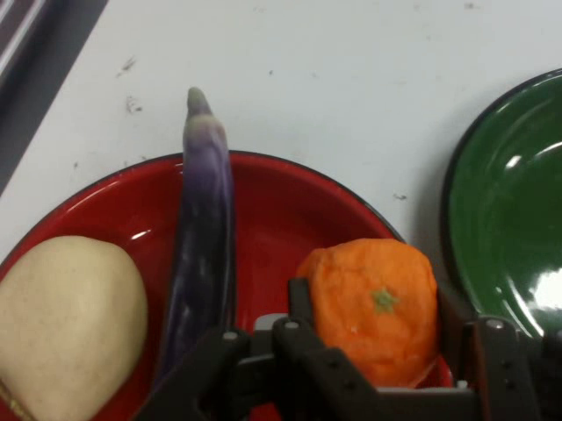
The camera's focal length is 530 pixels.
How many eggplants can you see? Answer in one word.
One
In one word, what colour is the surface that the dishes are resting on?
White
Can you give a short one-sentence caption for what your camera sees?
A gripper reaches around an orange item in a red dish that also holds an eggplant and a pale round item.
Depth of the bare green plate @ column 508, row 219 from the viewer? Answer in cm. Return JSON.
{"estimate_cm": 30.2}
Compute the depth of the orange fruit @ column 373, row 306 in camera coordinates. Answer in cm. Return JSON.
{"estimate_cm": 16.1}
